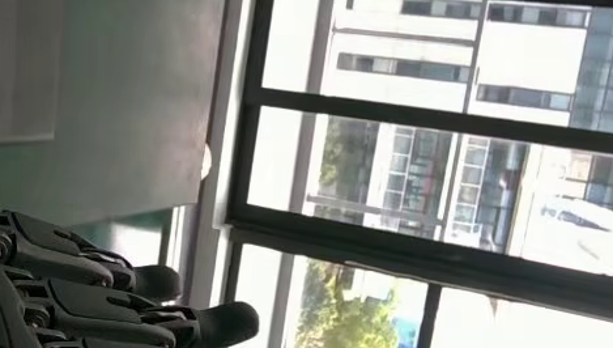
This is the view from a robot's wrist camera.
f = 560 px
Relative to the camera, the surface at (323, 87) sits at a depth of 2.208 metres.
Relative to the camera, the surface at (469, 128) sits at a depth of 2.072 metres.
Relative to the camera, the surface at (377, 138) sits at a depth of 2.158 metres.
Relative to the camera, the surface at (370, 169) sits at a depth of 2.159 metres.
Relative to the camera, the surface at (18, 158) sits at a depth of 0.395 metres.
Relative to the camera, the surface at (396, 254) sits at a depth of 2.099 metres.
